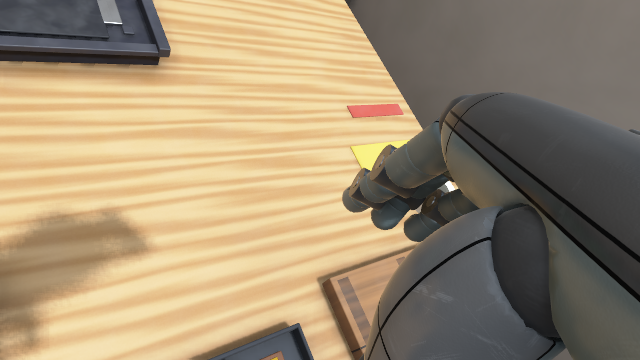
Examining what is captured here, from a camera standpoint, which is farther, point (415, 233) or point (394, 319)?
point (415, 233)

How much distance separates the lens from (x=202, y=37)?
0.76m

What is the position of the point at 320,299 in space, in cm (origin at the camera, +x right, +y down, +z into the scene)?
(0.1, 16.7, 59.3)

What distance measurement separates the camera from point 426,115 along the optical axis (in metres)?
1.92

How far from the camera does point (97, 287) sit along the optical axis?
470mm

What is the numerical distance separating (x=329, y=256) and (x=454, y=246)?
22.05 inches

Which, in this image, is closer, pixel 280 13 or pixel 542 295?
pixel 542 295

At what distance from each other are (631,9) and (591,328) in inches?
62.65

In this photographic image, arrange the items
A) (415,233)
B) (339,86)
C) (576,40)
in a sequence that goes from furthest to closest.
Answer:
(576,40)
(339,86)
(415,233)

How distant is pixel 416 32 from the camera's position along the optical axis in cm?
189.9

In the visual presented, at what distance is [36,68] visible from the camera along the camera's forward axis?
0.57 m

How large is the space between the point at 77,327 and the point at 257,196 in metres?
0.28

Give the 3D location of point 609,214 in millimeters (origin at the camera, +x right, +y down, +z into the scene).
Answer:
(46, 5, 67)

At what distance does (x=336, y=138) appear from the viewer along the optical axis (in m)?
0.79

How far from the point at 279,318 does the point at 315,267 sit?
97mm

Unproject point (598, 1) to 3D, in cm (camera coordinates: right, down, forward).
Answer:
(87.7, -56.2, 133.3)

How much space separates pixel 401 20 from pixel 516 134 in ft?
6.63

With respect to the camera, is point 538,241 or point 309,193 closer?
point 538,241

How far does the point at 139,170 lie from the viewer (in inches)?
22.33

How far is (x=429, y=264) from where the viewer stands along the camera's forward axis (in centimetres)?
9.1

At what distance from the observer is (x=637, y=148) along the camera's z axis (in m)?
0.08

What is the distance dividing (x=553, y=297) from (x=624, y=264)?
15 millimetres

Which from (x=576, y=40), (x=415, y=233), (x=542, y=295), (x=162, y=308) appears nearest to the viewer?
(x=542, y=295)
